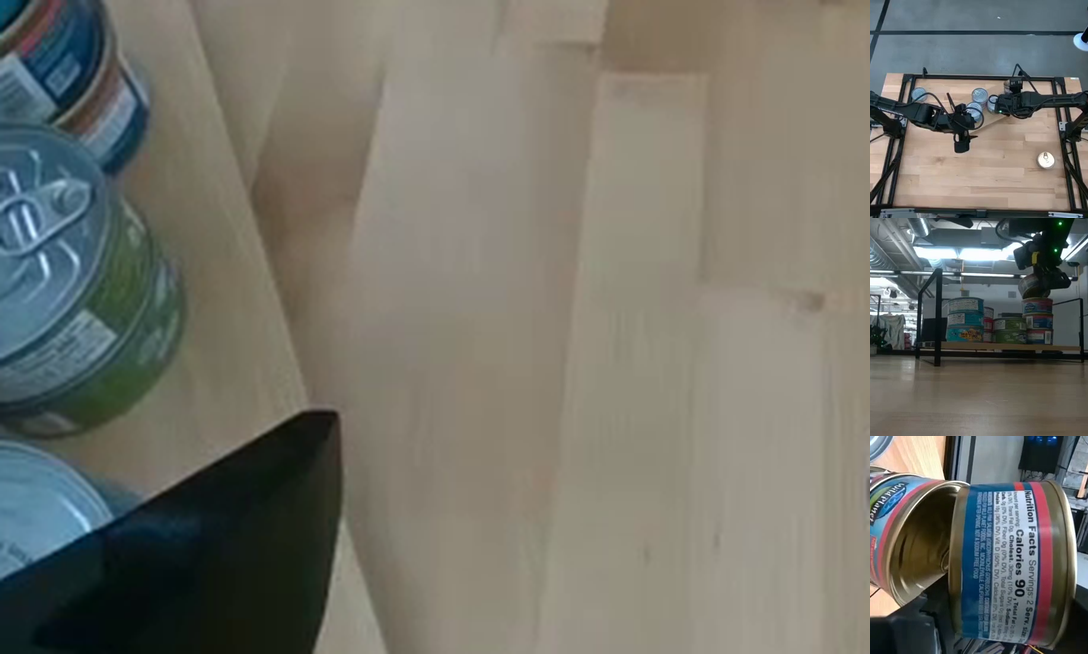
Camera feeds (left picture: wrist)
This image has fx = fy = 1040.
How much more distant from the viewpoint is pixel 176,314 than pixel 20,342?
About 5.4 centimeters
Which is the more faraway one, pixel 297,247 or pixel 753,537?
Pixel 297,247
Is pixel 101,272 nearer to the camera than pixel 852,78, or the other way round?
Pixel 101,272
